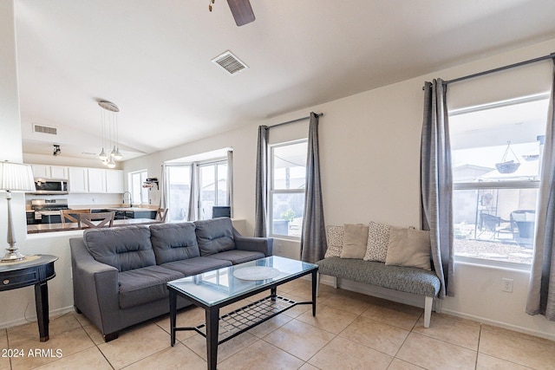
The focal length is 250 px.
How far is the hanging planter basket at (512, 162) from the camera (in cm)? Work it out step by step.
Edge pixels: (510, 141), (495, 168)
True size ≈ 30.1 cm
Apparent size = sqrt((510 - 495)^2 + (168 - 141)^2) = 31 px
Depth = focal length * true size / apparent size = 250 * 30.1 / 31 = 242.7 cm
